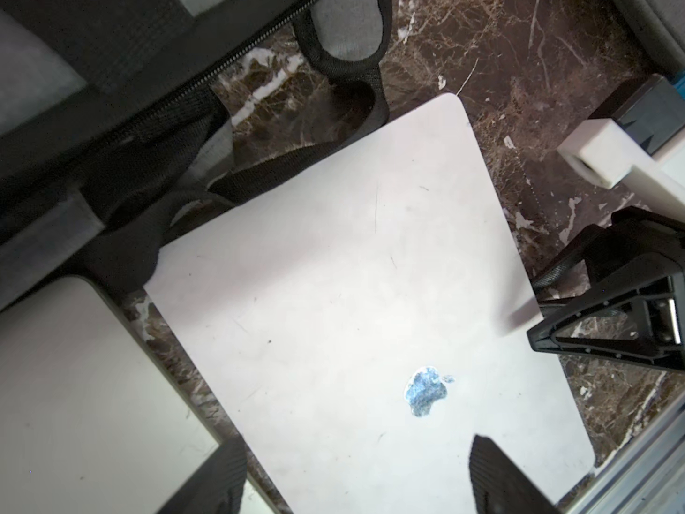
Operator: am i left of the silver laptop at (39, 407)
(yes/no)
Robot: no
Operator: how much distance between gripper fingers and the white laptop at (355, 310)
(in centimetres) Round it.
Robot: about 10 centimetres
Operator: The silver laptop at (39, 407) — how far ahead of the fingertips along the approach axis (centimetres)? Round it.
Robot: about 4 centimetres
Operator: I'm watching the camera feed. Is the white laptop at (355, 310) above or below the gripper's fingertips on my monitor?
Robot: above
